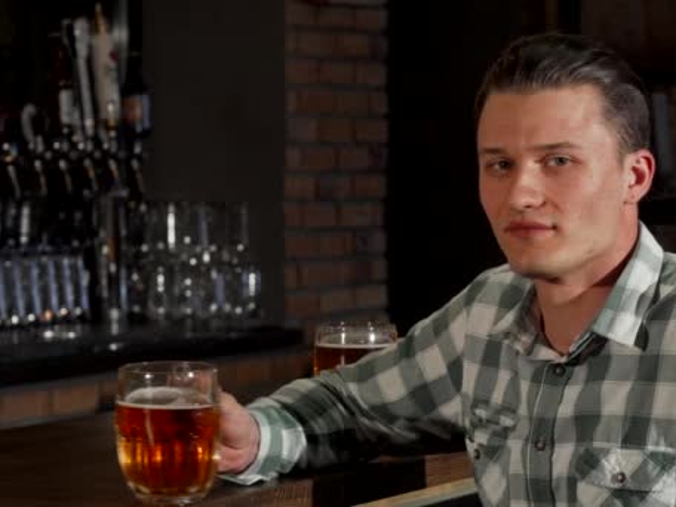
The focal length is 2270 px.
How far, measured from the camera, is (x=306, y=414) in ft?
9.30

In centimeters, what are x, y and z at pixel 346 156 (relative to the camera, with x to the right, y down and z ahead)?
(2, -28, 652)

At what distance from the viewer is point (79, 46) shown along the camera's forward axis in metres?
5.94

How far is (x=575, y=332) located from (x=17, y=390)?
2724mm

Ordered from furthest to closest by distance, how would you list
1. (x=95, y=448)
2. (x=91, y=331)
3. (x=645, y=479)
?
(x=91, y=331) > (x=95, y=448) > (x=645, y=479)

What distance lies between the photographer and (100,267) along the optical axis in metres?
6.01

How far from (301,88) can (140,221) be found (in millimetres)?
618

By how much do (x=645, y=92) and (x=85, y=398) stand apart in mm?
2952

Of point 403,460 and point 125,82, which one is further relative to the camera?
point 125,82

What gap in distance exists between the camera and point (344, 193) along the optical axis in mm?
6534

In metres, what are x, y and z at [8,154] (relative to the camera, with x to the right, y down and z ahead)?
(-0.83, -0.25, 5.74)

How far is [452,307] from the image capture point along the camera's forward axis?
2.94m

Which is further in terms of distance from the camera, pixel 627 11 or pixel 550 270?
pixel 627 11

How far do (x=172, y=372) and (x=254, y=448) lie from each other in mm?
195

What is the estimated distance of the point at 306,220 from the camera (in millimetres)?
6387

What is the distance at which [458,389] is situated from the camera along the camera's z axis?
2907mm

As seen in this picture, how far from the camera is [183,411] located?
7.91 ft

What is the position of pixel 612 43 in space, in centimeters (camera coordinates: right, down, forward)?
(77, -58, 632)

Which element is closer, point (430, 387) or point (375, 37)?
point (430, 387)

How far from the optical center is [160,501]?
7.95 feet

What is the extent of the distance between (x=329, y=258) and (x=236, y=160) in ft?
1.35

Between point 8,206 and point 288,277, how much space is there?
2.88 ft

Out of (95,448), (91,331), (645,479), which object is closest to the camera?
(645,479)
